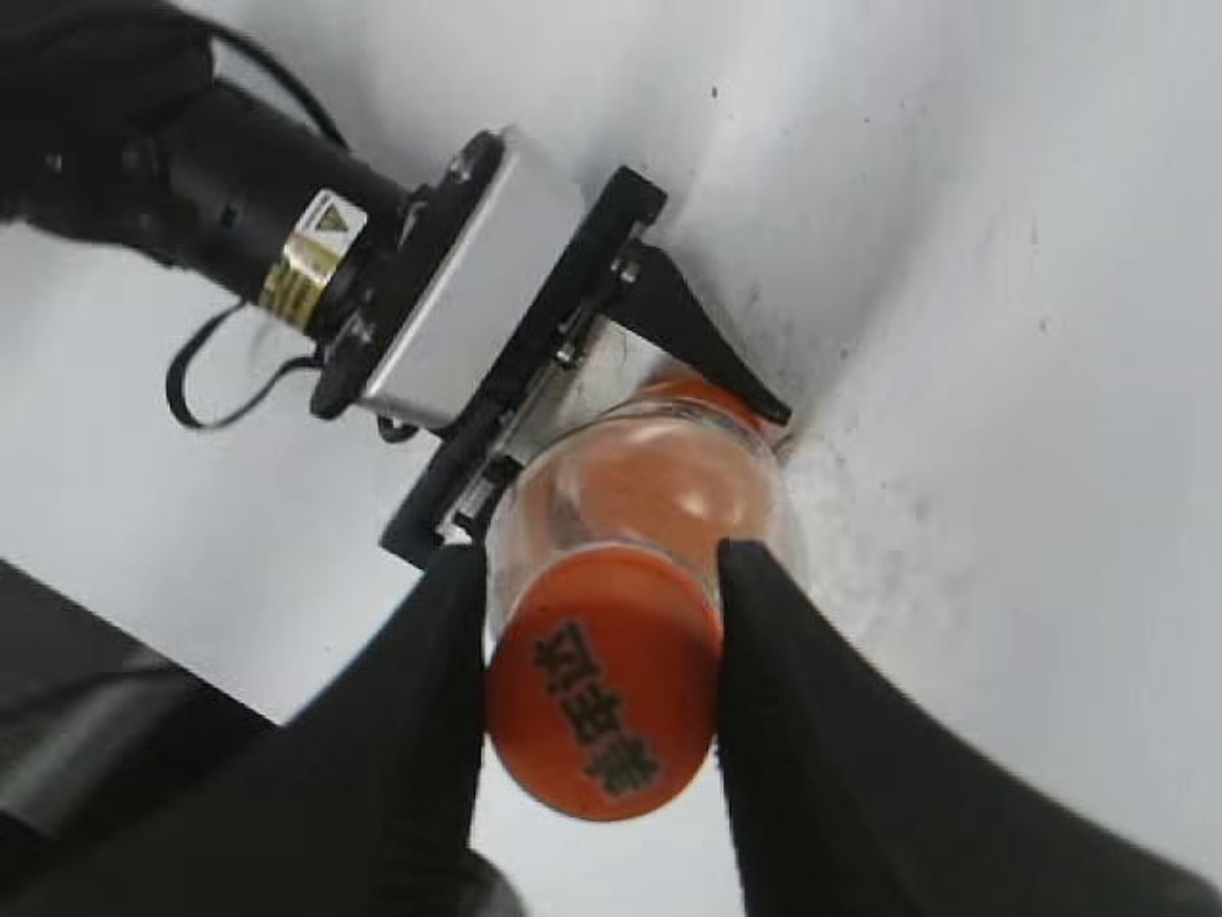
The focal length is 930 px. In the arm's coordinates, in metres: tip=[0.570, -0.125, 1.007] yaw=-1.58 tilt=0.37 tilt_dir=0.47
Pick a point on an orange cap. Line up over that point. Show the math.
Orange cap: pixel (610, 703)
Spot straight below the gripper: (606, 620)
Gap right in the picture ≈ 0.004 m
Gap up in the picture ≈ -0.003 m
Picture right, in the arm's axes = (cos(yaw), sin(yaw)) = (cos(-1.58), sin(-1.58)) = (-0.009, -1.000)
Picture up, in the arm's axes = (-sin(yaw), cos(yaw)) = (1.000, -0.009)
Move = gap right · picture right + gap up · picture up = 0.004 · (-0.009, -1.000) + (-0.003) · (1.000, -0.009) = (-0.003, -0.004) m
Target = tip + move = (0.570, -0.125) + (-0.003, -0.004) = (0.567, -0.129) m
Length of the move = √((-0.003)² + (-0.004)²) = 0.005 m
Already lined up (within 0.02 m)? 0.005 < 0.02, so yes
